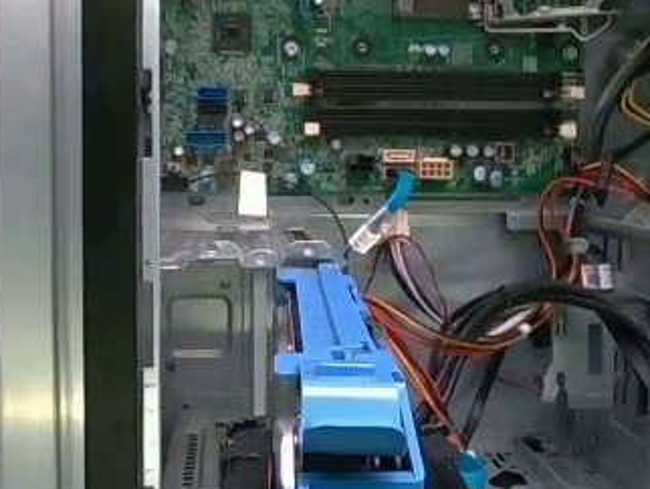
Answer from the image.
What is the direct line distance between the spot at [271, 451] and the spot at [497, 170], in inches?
Approximately 13.2 inches.
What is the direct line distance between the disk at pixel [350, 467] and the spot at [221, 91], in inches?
Approximately 12.4 inches.
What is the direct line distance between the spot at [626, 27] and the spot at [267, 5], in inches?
Approximately 7.9 inches.
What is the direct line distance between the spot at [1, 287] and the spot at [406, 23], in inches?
Approximately 10.7 inches.
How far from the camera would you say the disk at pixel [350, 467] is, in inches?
About 5.4 inches from the camera.
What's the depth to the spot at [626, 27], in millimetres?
446 millimetres, roughly.
